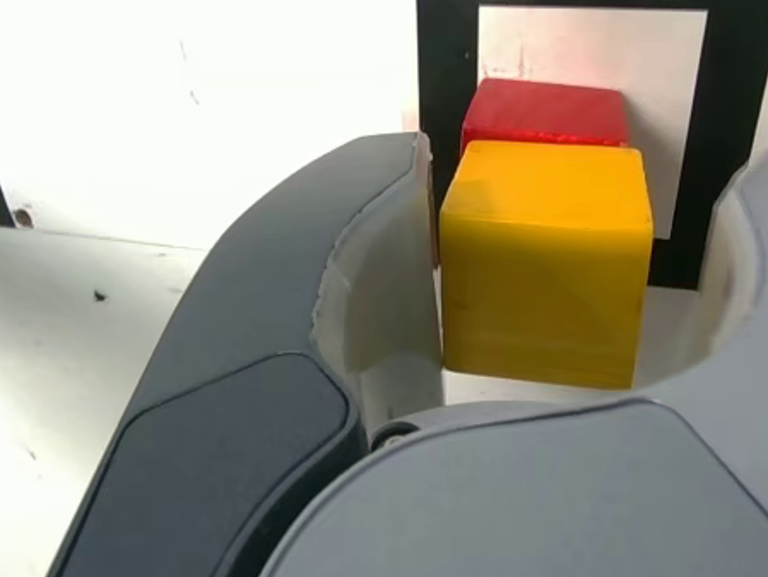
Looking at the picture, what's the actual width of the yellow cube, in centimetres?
Somewhere near 3.7 cm.

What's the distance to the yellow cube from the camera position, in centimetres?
Maybe 12.4 cm.

